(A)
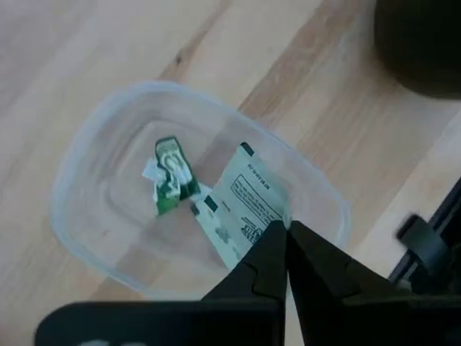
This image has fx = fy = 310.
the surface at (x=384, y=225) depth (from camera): 0.25 m.
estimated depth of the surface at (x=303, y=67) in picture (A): 0.20 m.
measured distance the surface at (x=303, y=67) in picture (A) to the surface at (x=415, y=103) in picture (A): 0.10 m.
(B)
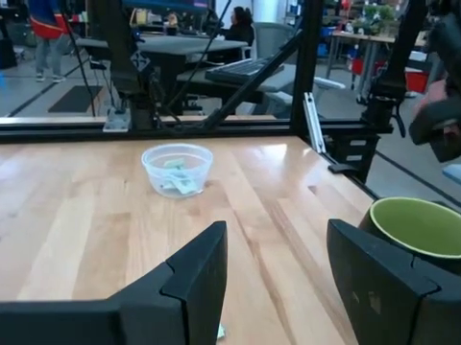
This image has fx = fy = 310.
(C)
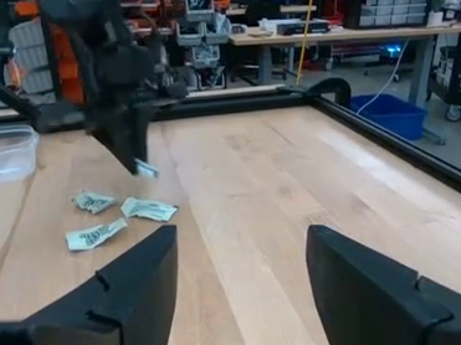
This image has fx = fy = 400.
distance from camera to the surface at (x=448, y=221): 0.42 m.
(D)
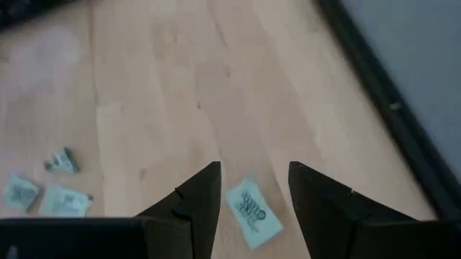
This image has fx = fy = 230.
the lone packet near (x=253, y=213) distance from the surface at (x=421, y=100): 0.18 m.
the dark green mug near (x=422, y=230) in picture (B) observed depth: 0.28 m.
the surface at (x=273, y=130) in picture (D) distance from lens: 0.24 m.
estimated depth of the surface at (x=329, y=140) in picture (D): 0.22 m.
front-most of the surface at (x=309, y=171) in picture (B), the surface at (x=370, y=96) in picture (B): The surface at (x=309, y=171) in picture (B).
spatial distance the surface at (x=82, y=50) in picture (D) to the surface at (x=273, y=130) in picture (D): 0.29 m.
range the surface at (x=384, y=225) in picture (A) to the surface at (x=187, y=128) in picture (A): 0.18 m.
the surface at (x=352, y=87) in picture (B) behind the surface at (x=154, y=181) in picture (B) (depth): 3.34 m.
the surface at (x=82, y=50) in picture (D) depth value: 0.33 m.
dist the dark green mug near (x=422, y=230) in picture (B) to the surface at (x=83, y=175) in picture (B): 0.49 m.
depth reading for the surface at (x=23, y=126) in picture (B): 0.67 m.
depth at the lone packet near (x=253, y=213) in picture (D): 0.21 m.
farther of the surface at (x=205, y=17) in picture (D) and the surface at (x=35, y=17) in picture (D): The surface at (x=35, y=17) in picture (D).
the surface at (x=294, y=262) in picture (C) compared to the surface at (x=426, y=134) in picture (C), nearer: The surface at (x=294, y=262) in picture (C).
